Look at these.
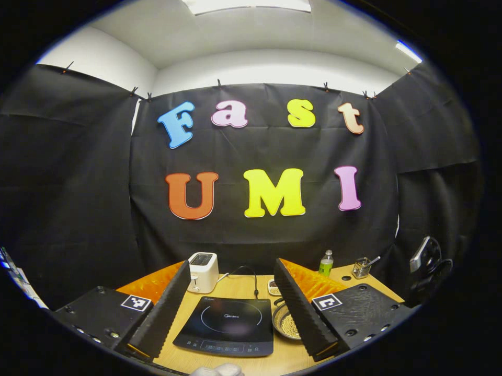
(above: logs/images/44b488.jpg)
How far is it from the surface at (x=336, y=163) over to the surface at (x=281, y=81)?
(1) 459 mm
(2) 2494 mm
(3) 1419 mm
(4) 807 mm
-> (4)
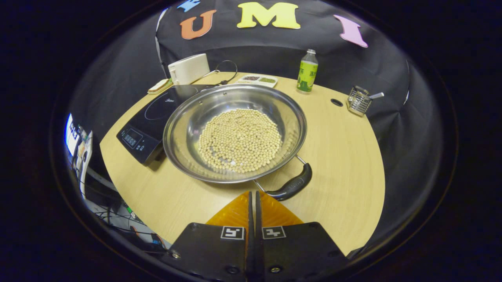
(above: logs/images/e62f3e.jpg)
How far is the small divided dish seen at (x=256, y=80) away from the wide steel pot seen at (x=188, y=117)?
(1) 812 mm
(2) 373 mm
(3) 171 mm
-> (2)
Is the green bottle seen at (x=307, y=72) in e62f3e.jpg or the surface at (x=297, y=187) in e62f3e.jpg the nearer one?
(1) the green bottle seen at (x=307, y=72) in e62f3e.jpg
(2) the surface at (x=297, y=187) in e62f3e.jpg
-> (2)
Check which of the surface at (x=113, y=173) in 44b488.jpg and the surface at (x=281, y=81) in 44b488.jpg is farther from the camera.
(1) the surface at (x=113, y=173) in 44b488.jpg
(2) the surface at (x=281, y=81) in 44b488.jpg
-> (2)
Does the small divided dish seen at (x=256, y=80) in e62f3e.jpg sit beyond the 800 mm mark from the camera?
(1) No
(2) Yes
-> (1)
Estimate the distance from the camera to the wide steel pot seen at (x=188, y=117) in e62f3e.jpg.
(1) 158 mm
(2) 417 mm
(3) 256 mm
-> (3)
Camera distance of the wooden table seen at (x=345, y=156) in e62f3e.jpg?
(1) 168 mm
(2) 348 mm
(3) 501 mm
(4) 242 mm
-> (4)
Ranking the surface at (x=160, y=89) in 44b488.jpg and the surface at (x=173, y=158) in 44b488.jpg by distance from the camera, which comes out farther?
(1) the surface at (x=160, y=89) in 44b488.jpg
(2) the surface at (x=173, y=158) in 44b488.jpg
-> (1)
